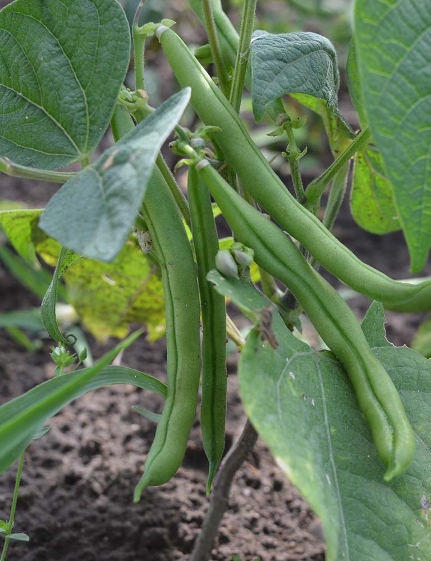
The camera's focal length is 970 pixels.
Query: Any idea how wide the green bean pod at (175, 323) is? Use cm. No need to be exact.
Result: about 1 centimeter
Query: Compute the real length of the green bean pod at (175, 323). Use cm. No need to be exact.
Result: about 12 centimeters
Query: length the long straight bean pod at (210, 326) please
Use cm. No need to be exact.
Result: about 11 centimeters
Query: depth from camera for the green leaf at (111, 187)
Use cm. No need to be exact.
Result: about 27 centimeters
